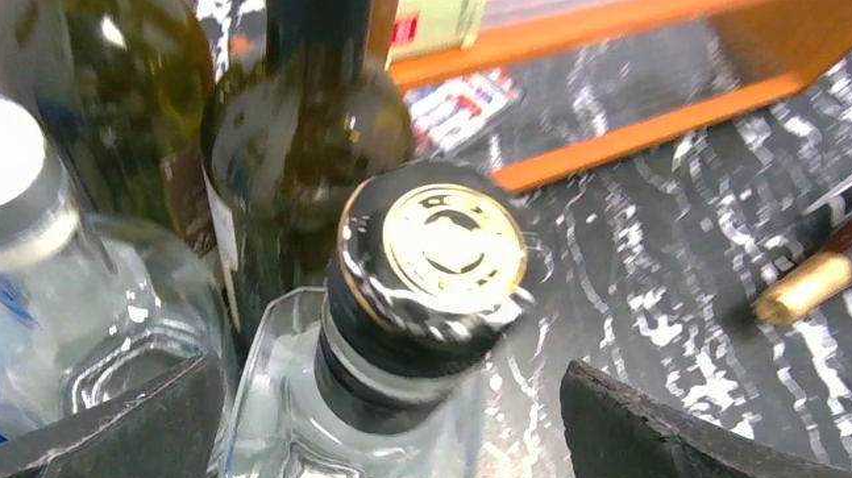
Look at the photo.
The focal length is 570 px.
If the dark wine bottle at [307, 119] were picked up and set down right beside the gold foil cap at [823, 274], would it have moved mostly away from the camera or toward the camera?
Options: toward the camera | away from the camera
Answer:
away from the camera
A point further along the ray from the gold foil cap at [823, 274] past the dark wine bottle at [307, 119] lies on which side of the dark wine bottle at [307, 119], left or right?
Options: right | left
Answer:
left
A gripper sweeps horizontally across the image from the right edge to the left edge. Which does it pass first, the dark wine bottle at [307, 119] or the gold foil cap at [823, 274]?
Options: the dark wine bottle | the gold foil cap
Answer:
the gold foil cap
Would a depth camera at this viewpoint give the gold foil cap at [823, 274] a lesser depth reading than the dark wine bottle at [307, 119]?
Options: yes | no
Answer:
no
